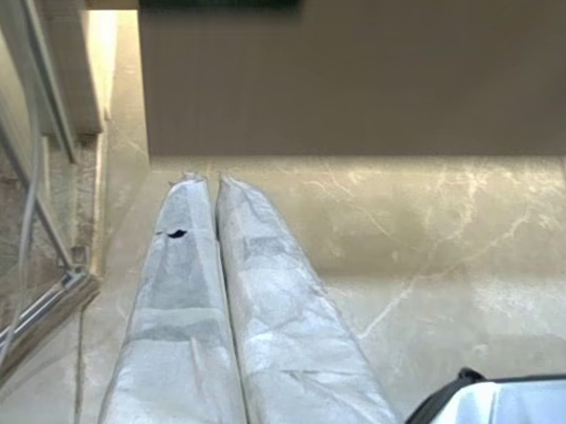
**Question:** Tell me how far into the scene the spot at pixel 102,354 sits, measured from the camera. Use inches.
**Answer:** 25.6 inches.

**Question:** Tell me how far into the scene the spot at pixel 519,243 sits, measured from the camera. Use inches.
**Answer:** 29.5 inches.

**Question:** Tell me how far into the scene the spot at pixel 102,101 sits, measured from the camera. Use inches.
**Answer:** 27.4 inches.

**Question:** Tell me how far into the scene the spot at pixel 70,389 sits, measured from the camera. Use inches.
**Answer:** 24.8 inches.

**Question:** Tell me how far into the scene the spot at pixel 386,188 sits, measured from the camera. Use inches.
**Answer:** 29.8 inches.

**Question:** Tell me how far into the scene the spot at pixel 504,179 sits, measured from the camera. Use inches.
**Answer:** 30.6 inches.

